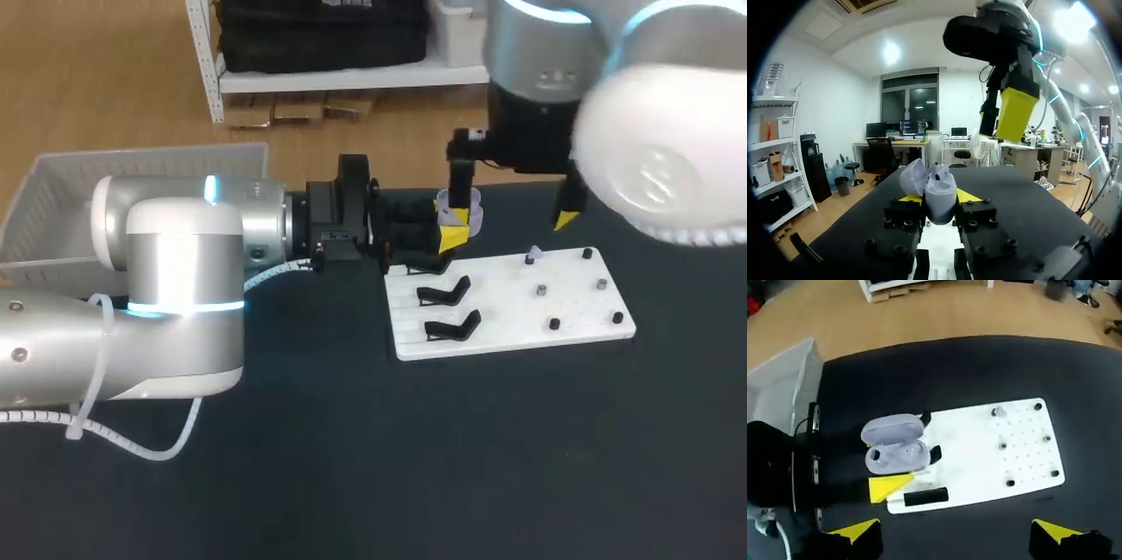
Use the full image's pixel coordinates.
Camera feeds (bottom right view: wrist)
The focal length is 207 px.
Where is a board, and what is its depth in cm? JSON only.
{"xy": [991, 450], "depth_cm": 33.2}
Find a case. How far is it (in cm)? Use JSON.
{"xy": [899, 456], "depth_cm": 15.2}
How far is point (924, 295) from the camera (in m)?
1.411
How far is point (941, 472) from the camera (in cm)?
32.4
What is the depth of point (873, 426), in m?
0.141
